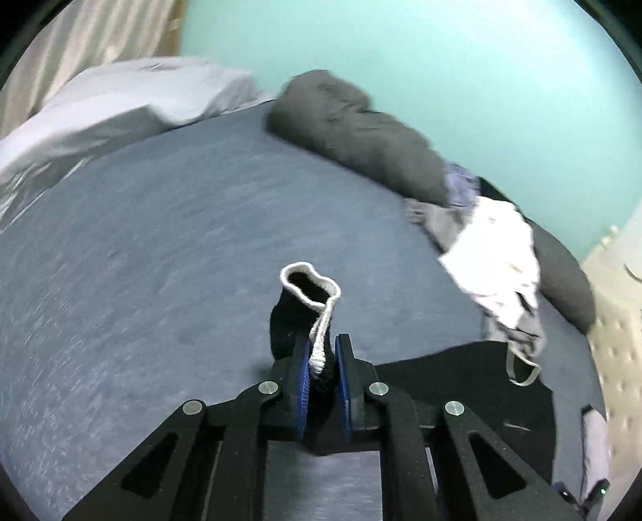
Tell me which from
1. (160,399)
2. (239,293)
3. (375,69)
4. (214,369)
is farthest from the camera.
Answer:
(375,69)

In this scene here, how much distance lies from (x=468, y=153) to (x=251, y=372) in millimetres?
1061

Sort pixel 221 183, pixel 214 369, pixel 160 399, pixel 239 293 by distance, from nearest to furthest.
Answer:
pixel 160 399 → pixel 214 369 → pixel 239 293 → pixel 221 183

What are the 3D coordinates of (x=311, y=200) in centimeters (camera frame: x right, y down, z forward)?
(-1.9, -12.3, 50.0)

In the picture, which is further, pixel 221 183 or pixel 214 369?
pixel 221 183

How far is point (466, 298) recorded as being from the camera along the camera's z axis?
1.597 feet

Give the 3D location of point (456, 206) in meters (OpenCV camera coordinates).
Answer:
(0.396, -0.162, 0.639)

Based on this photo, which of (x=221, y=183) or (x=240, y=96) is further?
(x=240, y=96)

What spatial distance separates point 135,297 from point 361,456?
0.317 m

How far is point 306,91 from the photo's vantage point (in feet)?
1.835

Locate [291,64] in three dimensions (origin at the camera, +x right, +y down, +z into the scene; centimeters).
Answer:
(-12.3, -80.5, 77.6)

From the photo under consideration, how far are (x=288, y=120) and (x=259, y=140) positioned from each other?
0.094 meters

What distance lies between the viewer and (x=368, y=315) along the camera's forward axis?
355 mm

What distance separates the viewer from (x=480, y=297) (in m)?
0.492

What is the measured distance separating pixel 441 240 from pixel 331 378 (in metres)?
0.579

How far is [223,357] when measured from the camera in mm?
235

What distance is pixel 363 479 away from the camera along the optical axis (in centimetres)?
19.0

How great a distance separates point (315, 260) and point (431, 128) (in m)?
0.809

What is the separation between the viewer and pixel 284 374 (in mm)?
78

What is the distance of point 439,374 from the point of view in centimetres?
30.8

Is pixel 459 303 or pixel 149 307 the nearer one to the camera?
pixel 149 307

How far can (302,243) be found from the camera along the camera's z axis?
1.325 feet

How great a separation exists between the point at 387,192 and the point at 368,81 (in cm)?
50.3
